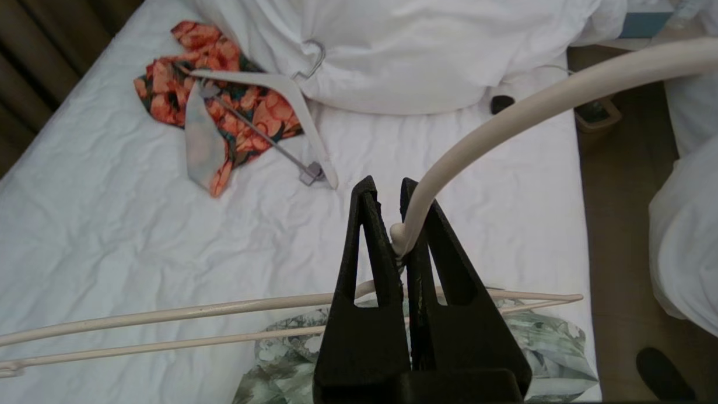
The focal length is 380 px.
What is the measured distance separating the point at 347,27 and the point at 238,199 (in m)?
0.407

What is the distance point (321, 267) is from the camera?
2.251 ft

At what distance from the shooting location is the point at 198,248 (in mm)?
703

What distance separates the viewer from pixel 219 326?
2.058 feet

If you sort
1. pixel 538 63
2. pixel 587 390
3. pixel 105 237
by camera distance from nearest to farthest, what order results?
pixel 587 390
pixel 105 237
pixel 538 63

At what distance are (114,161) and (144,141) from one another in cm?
7.4

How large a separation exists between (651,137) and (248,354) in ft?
5.370

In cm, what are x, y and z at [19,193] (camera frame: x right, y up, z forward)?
(-67.4, 1.6, 75.2)

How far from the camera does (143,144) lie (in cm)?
81.9

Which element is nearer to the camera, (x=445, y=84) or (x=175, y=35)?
(x=445, y=84)

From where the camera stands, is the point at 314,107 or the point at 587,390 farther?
the point at 314,107

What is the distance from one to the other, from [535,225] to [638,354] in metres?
0.759

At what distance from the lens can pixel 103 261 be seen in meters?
0.685

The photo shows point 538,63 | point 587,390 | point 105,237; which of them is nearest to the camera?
point 587,390

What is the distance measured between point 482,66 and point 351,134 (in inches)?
12.20

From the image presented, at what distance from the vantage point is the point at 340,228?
726 millimetres

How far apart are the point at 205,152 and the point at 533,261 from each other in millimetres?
686

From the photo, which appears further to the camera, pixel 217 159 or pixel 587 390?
pixel 217 159

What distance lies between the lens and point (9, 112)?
1.336m

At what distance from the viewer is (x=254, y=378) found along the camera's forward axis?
1.784 ft

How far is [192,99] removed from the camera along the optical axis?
33.18 inches

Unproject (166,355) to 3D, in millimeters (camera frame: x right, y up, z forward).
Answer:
(-309, -247, 603)

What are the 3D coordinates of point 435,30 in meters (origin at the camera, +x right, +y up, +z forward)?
(0.149, 0.333, 0.728)
